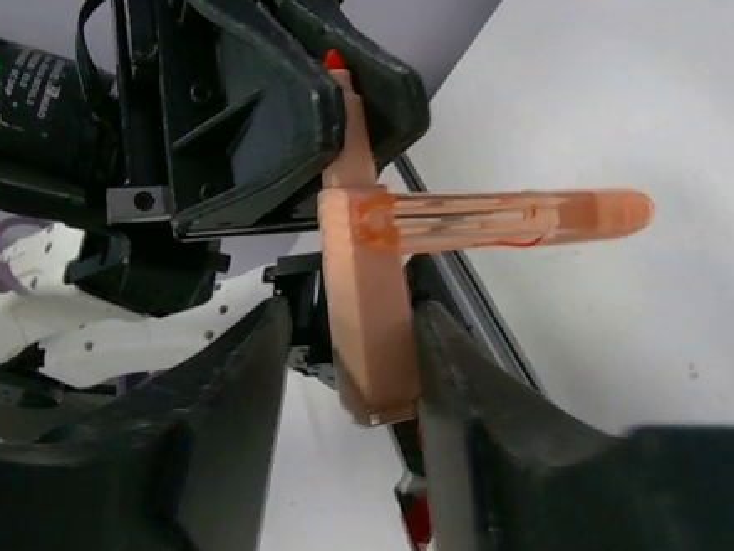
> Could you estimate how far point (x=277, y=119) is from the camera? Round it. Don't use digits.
fourteen centimetres
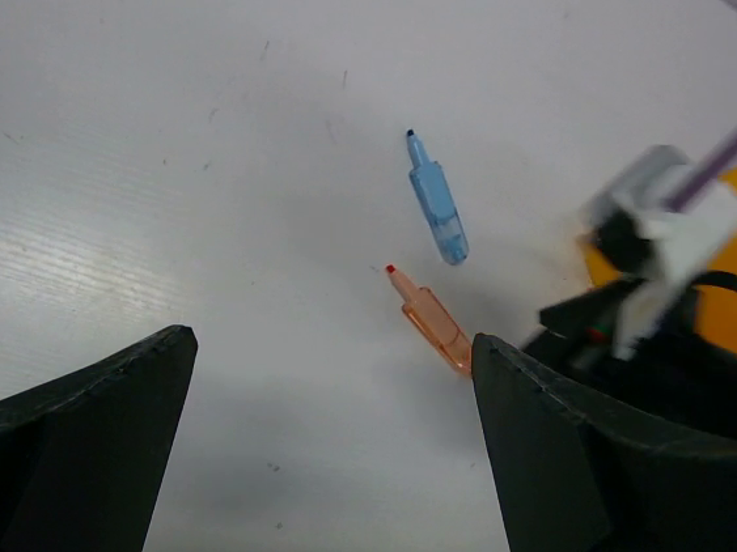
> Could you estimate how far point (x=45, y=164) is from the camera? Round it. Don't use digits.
thirty-one centimetres
